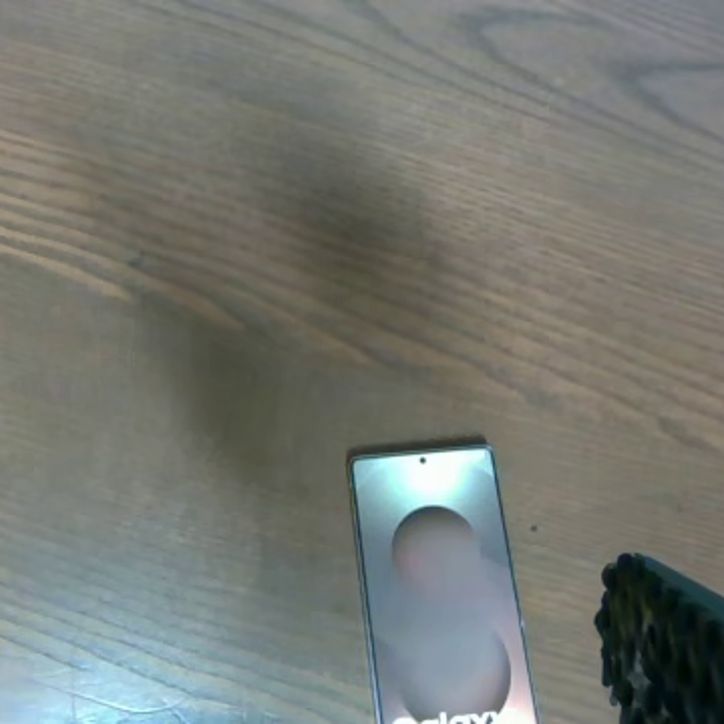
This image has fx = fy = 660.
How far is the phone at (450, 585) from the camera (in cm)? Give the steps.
Actual size ≈ 7.7 cm
Edge pixels: (362, 596), (513, 578)
Apparent size = sqrt((513 - 362)^2 + (596 - 578)^2) = 152 px
Distance from the camera = focal length * actual size / apparent size = 660 * 7.7 / 152 = 33.4 cm
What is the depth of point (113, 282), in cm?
35.6
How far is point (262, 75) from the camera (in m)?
0.408
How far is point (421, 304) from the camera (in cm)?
37.4
